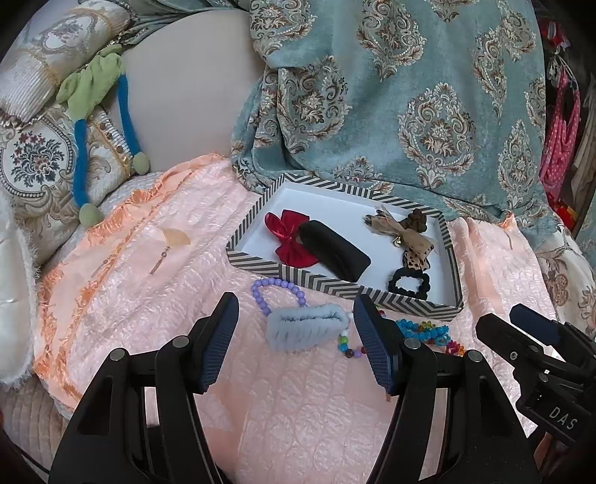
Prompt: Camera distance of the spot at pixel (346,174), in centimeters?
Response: 47.5

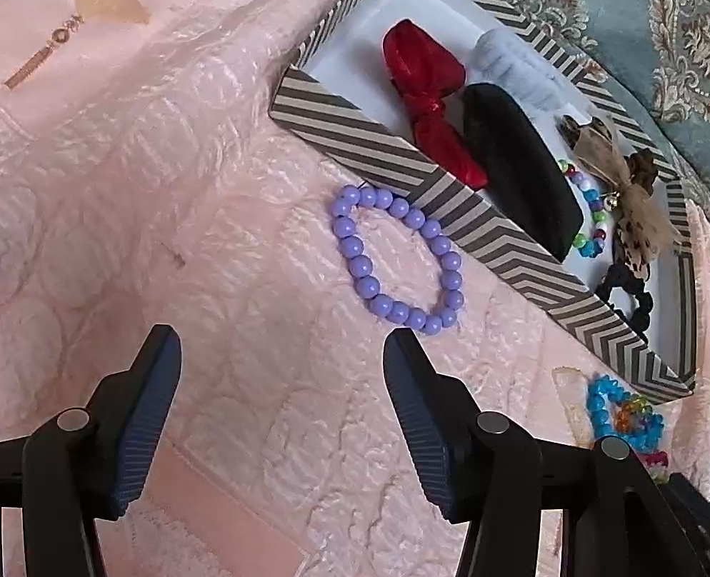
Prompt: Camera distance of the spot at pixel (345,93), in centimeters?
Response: 21.9

